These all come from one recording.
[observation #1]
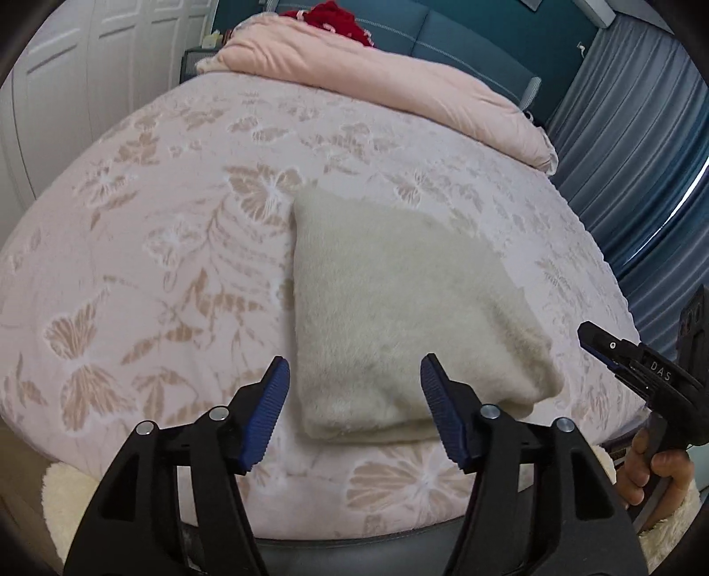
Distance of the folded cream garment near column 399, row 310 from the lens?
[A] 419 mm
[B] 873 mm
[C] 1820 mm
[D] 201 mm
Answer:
[D]
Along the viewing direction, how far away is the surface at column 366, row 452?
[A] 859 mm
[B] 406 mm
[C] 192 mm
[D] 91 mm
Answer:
[C]
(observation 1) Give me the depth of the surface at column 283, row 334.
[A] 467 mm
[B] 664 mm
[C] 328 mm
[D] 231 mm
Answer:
[D]
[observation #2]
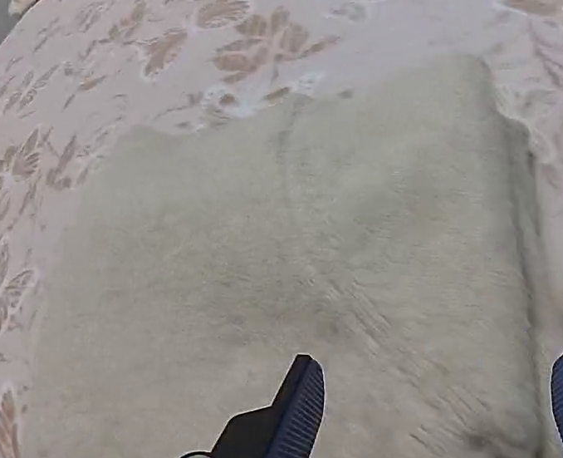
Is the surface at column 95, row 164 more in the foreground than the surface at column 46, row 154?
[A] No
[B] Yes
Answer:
[B]
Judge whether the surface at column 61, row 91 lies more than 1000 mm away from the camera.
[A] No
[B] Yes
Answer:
[A]
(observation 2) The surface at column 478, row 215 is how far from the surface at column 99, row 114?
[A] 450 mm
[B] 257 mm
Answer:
[A]
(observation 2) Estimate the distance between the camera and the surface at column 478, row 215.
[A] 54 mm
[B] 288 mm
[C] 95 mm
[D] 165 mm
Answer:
[D]
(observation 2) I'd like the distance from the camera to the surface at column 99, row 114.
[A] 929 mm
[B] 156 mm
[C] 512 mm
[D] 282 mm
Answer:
[C]
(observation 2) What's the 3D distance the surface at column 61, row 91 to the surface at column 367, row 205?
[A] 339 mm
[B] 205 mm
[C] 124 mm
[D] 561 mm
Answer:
[D]
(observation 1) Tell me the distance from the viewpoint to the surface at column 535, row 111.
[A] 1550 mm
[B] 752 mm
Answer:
[A]
